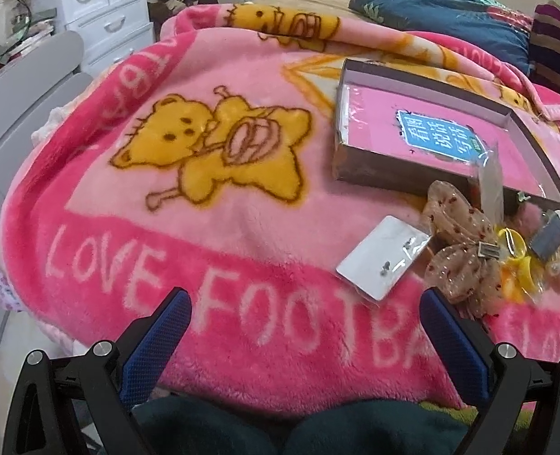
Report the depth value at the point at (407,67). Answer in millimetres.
It's 438 millimetres away.
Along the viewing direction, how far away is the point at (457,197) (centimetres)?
Depth: 17.4 centimetres.
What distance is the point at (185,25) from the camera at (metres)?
I'd estimate 0.384 metres.
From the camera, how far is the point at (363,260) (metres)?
Close to 0.188 metres.
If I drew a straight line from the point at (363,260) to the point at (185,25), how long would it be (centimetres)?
I'd say 49.1 centimetres.
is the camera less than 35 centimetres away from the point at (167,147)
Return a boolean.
true
